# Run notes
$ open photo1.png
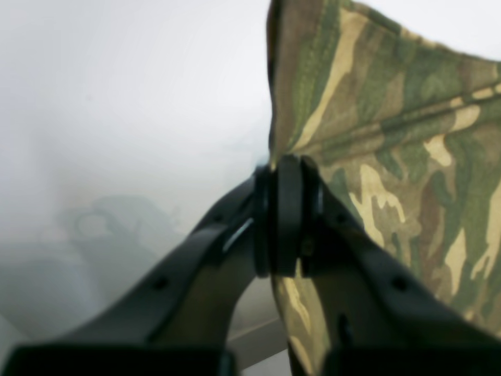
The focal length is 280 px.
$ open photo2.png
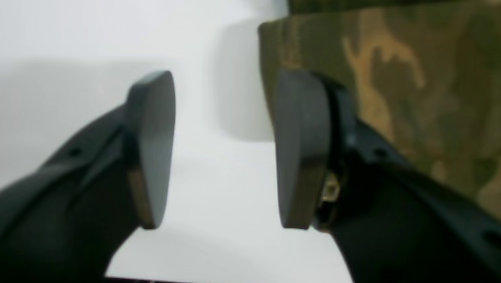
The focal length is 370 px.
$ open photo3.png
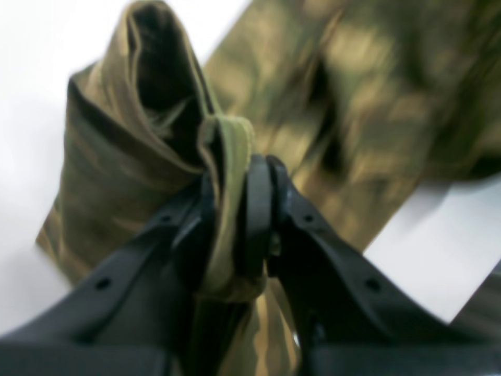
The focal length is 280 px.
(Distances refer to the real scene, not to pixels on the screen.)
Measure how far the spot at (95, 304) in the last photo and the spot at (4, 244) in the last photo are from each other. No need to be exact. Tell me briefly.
Just about 0.21 m.
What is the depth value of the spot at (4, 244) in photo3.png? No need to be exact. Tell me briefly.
Roughly 0.20 m.
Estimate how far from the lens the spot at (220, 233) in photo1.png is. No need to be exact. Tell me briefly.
Approximately 0.08 m.
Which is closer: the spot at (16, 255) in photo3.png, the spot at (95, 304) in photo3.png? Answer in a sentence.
The spot at (95, 304) in photo3.png is the nearer one.
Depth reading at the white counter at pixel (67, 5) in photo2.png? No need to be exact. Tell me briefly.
Estimated at 0.19 m.
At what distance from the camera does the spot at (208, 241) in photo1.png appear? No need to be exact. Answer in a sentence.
The spot at (208, 241) in photo1.png sits about 0.08 m away.
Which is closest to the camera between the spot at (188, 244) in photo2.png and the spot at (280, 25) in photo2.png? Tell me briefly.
Should be the spot at (280, 25) in photo2.png.
